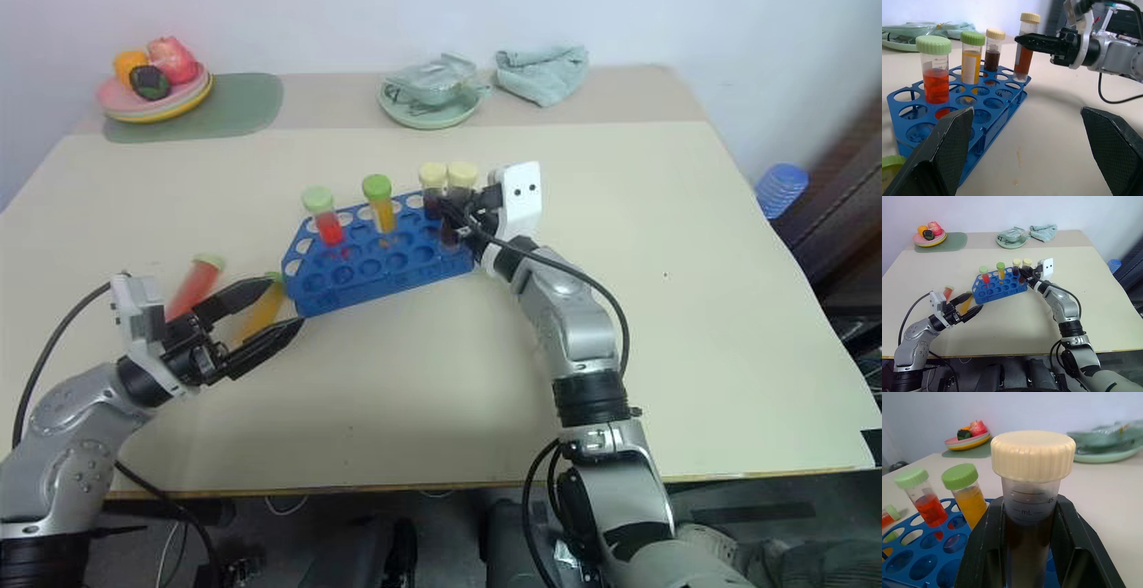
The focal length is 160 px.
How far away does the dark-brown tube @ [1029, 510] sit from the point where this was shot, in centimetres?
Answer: 6.6 cm
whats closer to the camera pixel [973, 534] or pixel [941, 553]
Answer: Pixel [973, 534]
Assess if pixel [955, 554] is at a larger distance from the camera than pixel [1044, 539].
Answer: Yes
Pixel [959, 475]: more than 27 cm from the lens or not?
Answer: No
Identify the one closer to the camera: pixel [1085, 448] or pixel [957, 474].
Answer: Pixel [957, 474]
